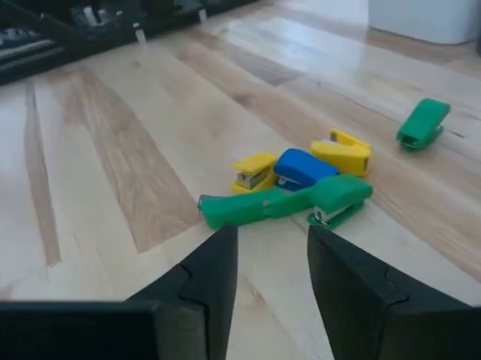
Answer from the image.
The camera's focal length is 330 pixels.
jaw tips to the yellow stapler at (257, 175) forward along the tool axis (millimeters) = 100
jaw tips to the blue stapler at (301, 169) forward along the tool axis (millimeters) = 94
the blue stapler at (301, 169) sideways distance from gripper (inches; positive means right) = 1.0
